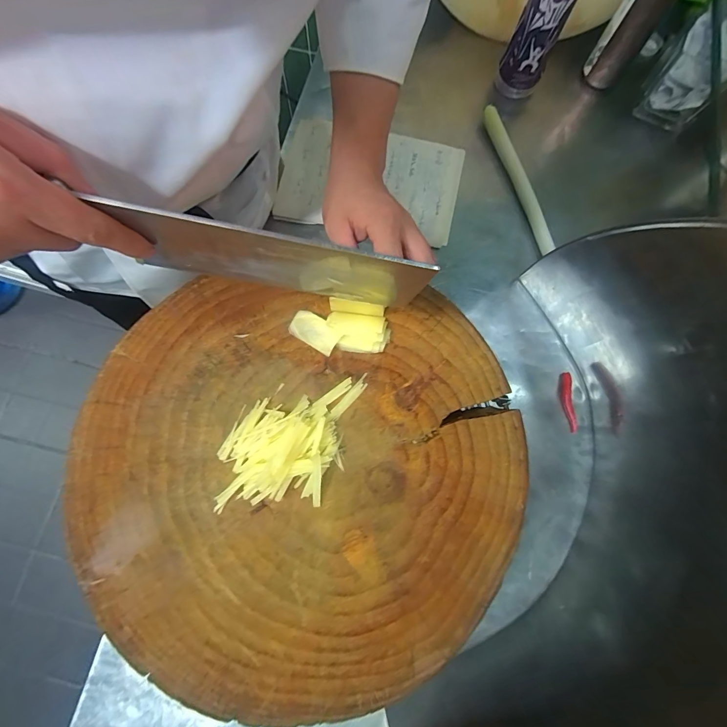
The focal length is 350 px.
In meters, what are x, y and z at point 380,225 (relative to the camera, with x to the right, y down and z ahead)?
(0.014, -0.115, 0.290)

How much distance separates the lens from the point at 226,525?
12.22 inches

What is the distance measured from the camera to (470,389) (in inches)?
13.33

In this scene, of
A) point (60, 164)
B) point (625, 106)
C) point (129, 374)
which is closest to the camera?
point (60, 164)

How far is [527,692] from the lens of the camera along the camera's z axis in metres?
0.373

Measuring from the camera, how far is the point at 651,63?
577 millimetres

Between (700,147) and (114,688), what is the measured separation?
1051 mm

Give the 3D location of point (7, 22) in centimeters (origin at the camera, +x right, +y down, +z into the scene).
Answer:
(-18.0, -17.2, 17.6)

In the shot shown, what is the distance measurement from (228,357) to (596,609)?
1.606 feet

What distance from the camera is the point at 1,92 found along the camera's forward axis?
0.195 m

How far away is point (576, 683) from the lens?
36.7cm

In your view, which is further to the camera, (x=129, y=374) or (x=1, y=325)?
(x=1, y=325)

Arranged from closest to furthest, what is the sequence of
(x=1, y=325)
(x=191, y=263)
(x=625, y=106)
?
1. (x=191, y=263)
2. (x=625, y=106)
3. (x=1, y=325)

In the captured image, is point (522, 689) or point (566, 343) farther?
point (566, 343)

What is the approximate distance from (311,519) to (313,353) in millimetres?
151

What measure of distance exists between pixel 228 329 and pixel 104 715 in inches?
16.95

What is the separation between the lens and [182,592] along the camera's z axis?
0.965 feet

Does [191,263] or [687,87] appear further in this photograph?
[687,87]

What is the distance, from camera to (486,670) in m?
0.392

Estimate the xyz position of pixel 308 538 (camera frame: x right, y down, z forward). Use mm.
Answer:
(-49, 154, 308)

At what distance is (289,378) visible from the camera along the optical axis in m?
0.340

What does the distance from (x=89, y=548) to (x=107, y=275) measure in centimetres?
30.2

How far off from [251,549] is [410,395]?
0.196 metres
